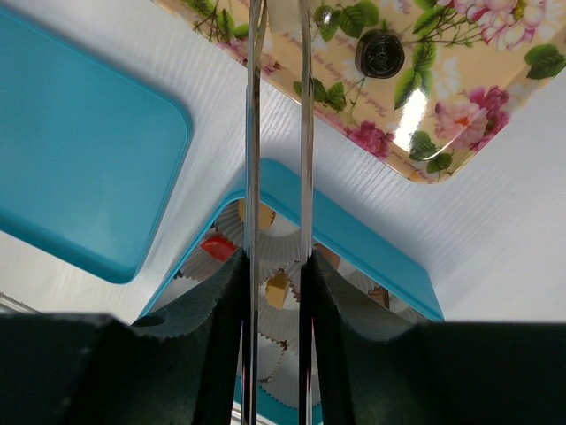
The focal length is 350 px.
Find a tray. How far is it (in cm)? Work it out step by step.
Location: (480, 55)
Opposite edges: (315, 91), (536, 91)
Size in pixels = 536 − 315 = 221 px
Actual size ≈ 12.7 cm
Depth = focal length × actual size / size in pixels = 350 × 12.7 / 221 = 20.1 cm
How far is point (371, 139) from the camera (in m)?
0.227
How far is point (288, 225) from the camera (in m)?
0.263
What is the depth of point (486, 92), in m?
0.211
